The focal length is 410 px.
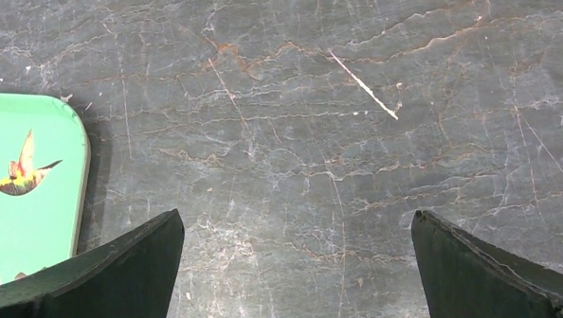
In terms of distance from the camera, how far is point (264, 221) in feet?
0.916

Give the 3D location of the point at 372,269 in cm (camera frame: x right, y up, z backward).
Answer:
(5.9, -7.1, -25.9)

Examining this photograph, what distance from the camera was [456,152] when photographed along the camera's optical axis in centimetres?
25.9

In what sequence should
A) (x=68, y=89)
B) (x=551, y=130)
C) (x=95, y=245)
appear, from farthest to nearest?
(x=68, y=89)
(x=95, y=245)
(x=551, y=130)

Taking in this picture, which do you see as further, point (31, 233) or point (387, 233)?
point (31, 233)

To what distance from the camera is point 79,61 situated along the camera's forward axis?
333 millimetres

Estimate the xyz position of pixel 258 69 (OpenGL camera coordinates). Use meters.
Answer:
(-0.016, 0.064, -0.298)

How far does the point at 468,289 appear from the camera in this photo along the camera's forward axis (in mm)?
97

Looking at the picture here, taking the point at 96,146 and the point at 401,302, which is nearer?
the point at 401,302

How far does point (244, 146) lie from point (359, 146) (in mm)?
81

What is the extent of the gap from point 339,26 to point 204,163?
13.7 centimetres

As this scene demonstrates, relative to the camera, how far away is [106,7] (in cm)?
33.6

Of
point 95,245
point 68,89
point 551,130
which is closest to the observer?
point 551,130

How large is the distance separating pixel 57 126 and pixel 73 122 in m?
0.015

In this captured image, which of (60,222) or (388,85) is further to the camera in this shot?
(60,222)

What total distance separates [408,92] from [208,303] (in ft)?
0.646

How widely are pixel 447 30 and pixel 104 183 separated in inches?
10.55

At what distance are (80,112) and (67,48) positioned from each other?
56 mm

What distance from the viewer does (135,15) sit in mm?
329

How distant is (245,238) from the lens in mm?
280

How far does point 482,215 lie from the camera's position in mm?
249

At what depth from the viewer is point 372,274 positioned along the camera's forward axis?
25.8 cm

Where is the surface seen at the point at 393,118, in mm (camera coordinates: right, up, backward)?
(75, 27, -271)
